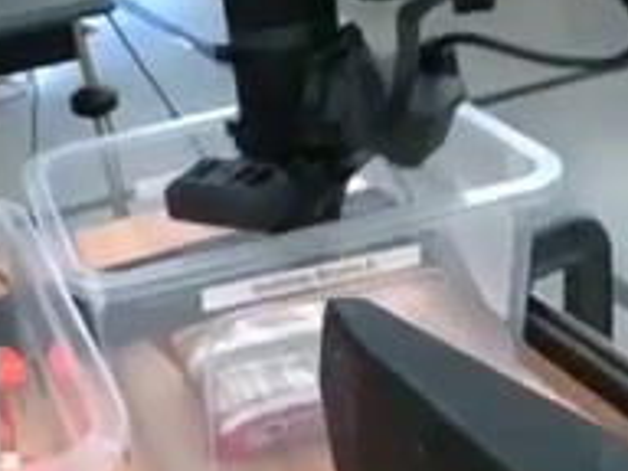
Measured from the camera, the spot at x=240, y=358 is 21.0 in away.
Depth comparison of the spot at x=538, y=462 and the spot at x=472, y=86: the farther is the spot at x=472, y=86.
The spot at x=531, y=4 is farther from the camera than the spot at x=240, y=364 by 140.7 in.
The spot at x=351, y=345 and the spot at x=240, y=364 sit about 17.2 in from each other.
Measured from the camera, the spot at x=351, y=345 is 4.0 in away.
